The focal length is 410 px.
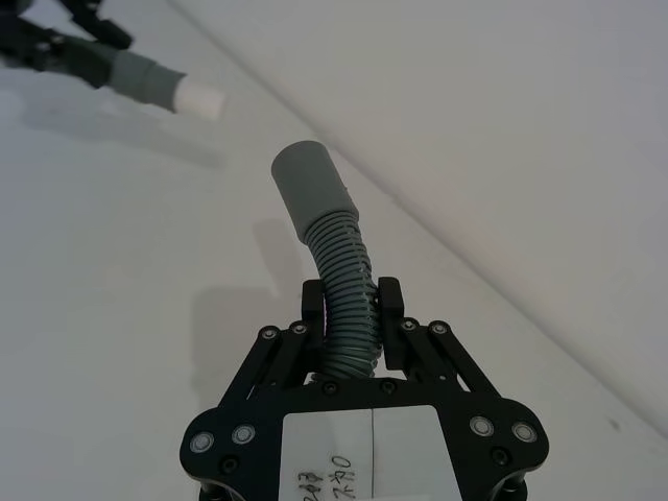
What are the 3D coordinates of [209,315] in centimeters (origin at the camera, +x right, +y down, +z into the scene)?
(-7.9, 4.1, 25.4)

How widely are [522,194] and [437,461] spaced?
289 millimetres

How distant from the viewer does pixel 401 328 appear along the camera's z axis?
0.148m

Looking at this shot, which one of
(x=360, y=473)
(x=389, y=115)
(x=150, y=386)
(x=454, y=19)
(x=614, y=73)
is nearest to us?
(x=360, y=473)

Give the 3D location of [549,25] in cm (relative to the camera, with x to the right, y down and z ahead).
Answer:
(14.4, -15.2, 27.4)

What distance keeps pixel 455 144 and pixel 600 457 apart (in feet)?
0.851

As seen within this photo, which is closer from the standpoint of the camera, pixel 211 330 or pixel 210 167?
pixel 211 330

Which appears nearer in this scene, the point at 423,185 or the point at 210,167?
the point at 210,167

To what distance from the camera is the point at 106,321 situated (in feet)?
0.759

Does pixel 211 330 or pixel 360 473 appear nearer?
pixel 360 473

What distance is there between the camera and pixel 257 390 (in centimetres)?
12.6

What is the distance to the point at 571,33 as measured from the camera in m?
0.269

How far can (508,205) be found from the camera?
0.346 m

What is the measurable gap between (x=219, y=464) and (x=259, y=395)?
21 mm

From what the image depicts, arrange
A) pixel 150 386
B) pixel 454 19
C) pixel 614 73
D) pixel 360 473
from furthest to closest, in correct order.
1. pixel 454 19
2. pixel 614 73
3. pixel 150 386
4. pixel 360 473

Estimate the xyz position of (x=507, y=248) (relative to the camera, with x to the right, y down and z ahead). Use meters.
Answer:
(0.153, -0.001, 0.363)

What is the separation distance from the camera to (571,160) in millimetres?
301

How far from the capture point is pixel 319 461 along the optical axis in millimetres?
96

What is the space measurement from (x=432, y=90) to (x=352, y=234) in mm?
233

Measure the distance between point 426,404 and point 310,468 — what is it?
0.035 metres

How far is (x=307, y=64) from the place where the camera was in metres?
0.410

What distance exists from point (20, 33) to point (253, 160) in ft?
0.583

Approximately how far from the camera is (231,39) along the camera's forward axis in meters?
0.453
